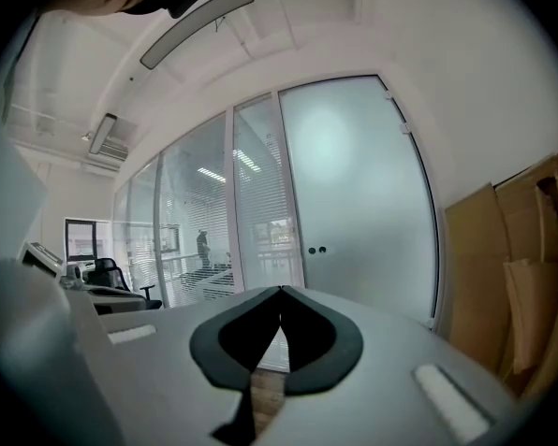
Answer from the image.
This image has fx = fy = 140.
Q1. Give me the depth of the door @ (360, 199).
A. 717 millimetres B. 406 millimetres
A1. A.

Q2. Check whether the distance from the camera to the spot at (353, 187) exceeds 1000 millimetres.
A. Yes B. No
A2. B.

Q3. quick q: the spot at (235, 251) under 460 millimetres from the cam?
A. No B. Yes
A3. A.

